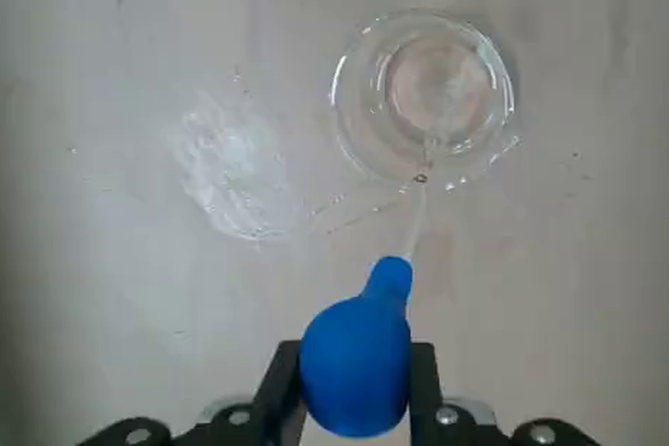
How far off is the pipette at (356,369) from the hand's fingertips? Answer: 2.4 centimetres
